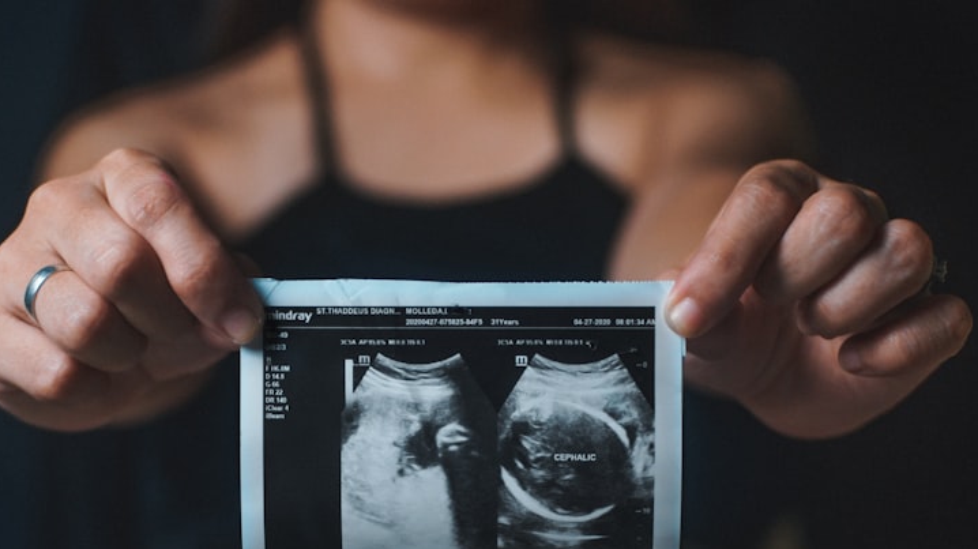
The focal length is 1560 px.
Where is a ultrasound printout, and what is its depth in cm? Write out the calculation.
Location: (461, 439)
Edge pixels: (244, 439), (677, 443)
Size in pixels = √((677 - 244)² + (443 - 439)²) = 433 px
True size ≈ 14.0 cm
Distance from the camera = focal length × true size / size in pixels = 1560 × 14.0 / 433 = 50.4 cm
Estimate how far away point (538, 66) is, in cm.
55.3
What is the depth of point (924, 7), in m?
0.54
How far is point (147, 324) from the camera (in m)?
0.48
